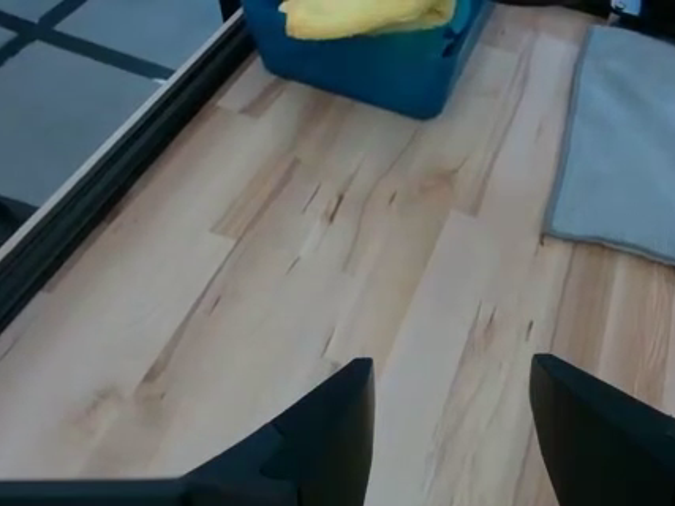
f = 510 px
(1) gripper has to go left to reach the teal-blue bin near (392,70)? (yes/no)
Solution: yes
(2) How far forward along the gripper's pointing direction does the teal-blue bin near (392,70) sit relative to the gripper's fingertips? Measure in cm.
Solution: Close to 34.7 cm.
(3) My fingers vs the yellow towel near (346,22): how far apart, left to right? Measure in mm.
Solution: 51 mm to the left.
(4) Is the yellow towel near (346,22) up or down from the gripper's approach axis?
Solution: Move up.
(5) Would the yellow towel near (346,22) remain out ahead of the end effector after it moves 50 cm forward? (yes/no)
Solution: no
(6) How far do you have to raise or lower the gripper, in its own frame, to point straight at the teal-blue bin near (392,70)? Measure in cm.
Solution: The gripper should go 8.1 cm up.
